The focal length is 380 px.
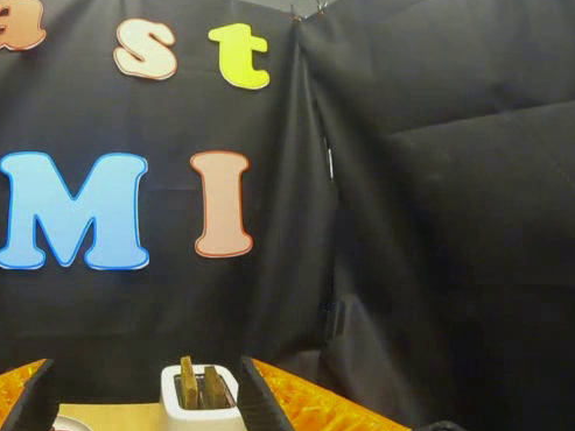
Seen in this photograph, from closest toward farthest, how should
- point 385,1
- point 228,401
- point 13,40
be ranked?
point 228,401, point 13,40, point 385,1

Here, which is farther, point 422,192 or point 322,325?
point 322,325

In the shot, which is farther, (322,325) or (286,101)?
(286,101)

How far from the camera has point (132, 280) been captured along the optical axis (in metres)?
0.819

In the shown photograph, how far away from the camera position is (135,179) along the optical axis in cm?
84.2

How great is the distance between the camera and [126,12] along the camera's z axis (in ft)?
2.931

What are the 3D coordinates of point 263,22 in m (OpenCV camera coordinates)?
(-0.029, -0.776, 1.177)

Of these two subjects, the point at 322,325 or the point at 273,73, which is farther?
the point at 273,73

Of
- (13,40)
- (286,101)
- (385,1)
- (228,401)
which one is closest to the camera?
(228,401)

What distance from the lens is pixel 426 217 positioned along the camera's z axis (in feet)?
2.671

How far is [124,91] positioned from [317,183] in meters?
0.607

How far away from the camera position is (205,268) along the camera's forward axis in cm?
93.0

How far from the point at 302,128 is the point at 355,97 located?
207 mm

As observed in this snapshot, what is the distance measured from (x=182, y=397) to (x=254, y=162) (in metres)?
0.746

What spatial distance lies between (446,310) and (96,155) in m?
0.913

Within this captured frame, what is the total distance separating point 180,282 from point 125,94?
576 mm

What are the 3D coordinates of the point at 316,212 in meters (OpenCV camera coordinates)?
(0.084, -0.009, 1.057)

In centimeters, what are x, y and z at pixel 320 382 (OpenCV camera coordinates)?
(12.9, 51.8, 94.8)

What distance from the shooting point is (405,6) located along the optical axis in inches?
32.26

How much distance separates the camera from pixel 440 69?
2.499ft

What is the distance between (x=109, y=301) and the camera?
78.1 cm

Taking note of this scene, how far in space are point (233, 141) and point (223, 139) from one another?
0.032 m

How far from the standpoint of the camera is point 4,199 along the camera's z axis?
658 millimetres
